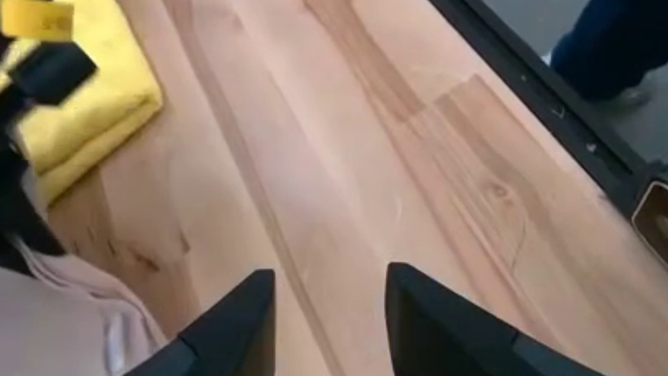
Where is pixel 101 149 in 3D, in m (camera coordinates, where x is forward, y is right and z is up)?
(0.341, -0.154, 0.026)

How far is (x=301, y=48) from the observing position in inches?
12.87

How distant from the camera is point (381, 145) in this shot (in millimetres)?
279

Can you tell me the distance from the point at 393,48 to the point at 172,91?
151 millimetres

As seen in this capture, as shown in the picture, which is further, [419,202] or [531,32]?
[531,32]

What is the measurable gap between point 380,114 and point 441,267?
9.0cm

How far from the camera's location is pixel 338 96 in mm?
302

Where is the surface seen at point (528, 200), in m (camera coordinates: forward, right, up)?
(0.241, 0.084, -0.006)

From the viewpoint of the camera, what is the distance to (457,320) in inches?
3.16

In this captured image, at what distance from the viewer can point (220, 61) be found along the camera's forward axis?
0.35m

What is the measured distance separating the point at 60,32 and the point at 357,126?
0.500ft

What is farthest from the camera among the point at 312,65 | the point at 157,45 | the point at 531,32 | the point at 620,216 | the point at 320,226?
the point at 531,32

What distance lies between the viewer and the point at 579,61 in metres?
0.91

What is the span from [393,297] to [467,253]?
0.15 meters

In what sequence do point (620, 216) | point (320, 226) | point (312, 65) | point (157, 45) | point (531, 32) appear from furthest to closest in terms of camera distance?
point (531, 32), point (157, 45), point (312, 65), point (320, 226), point (620, 216)

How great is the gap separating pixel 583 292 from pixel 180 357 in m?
0.20

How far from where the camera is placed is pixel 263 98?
321 millimetres

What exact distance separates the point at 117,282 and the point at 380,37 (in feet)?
0.68

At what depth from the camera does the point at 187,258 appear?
0.962ft

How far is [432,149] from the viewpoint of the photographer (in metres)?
0.27

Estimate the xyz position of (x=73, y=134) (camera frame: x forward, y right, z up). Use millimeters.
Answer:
(333, -169, 35)

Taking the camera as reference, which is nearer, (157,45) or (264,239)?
(264,239)

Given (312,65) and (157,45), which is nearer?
(312,65)
